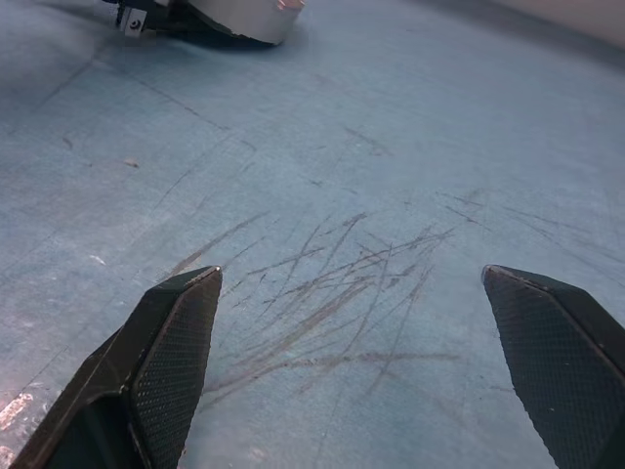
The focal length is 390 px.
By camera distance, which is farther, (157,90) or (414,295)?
(157,90)

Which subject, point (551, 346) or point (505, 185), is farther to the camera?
point (505, 185)

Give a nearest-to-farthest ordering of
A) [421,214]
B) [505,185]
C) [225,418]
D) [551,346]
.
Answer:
[551,346], [225,418], [421,214], [505,185]

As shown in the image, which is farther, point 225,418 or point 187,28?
point 187,28

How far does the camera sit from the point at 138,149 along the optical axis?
0.180m

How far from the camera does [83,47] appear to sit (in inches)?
8.85

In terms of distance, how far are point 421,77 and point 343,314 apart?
0.228 m

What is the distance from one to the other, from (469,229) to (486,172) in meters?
0.056

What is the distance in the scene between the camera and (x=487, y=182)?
220mm

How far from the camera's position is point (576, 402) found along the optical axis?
67mm

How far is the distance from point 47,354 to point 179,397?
6.2 centimetres

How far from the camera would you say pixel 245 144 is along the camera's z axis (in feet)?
0.650

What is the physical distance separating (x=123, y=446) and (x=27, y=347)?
7.2 centimetres

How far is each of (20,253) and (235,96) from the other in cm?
14.1

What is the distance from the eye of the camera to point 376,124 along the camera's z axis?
9.34 inches

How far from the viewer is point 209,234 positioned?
6.08 inches

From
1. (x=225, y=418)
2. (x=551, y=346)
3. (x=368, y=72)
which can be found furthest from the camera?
(x=368, y=72)

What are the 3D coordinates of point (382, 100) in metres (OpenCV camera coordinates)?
(0.051, -0.091, 0.259)

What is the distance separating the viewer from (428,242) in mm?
176

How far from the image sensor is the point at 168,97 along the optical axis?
21.1cm

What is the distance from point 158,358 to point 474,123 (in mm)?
261

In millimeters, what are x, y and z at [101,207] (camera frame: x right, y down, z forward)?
(-82, -11, 153)

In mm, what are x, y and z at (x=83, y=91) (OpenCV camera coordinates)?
(-117, -76, 200)
